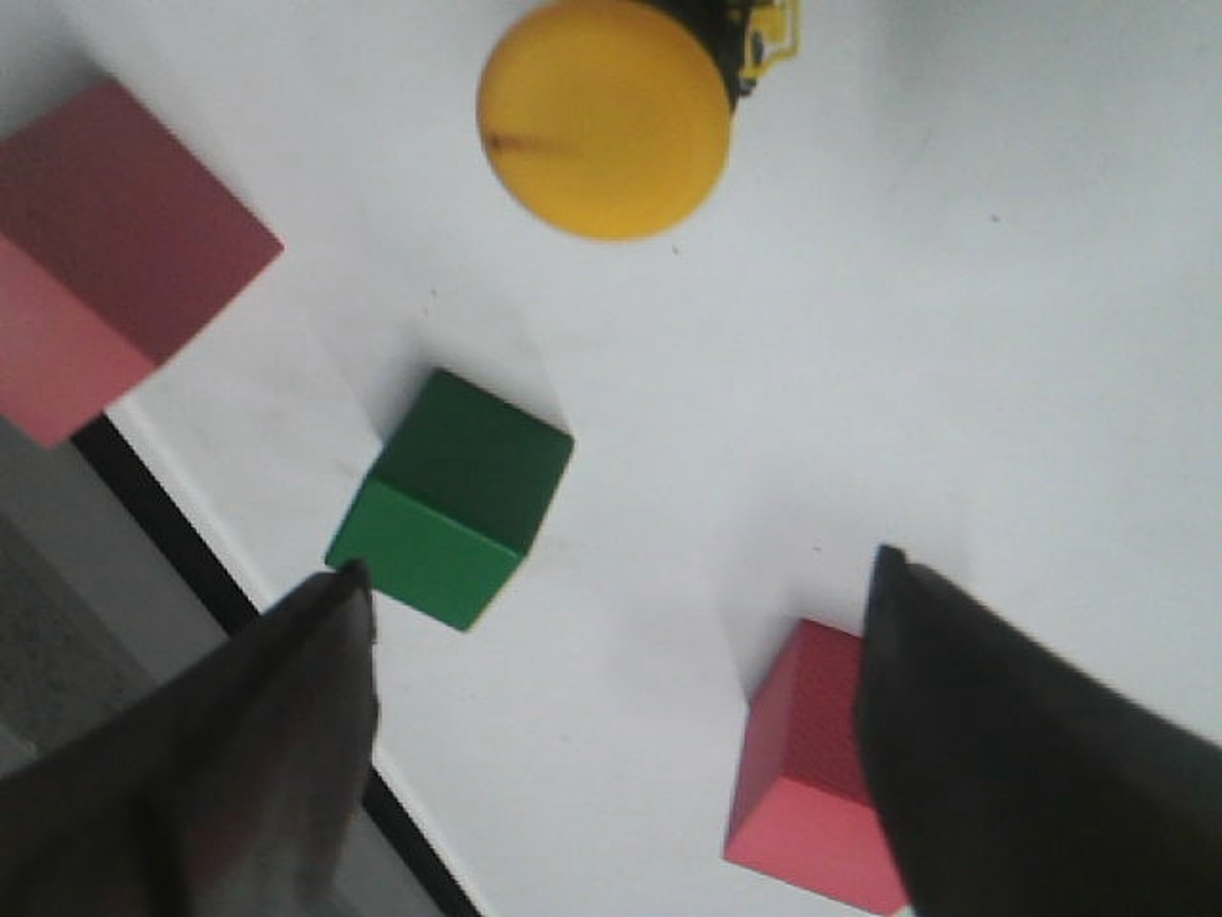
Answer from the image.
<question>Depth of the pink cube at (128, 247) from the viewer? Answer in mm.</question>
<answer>Depth: 218 mm.</answer>
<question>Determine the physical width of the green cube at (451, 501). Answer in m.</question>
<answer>It's about 0.045 m across.</answer>
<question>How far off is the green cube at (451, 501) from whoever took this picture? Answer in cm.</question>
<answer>24.3 cm from the camera.</answer>
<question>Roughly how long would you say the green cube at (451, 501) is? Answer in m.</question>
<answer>Best guess, 0.064 m.</answer>
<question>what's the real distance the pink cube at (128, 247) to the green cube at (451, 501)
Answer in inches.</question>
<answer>approx 3.8 in</answer>
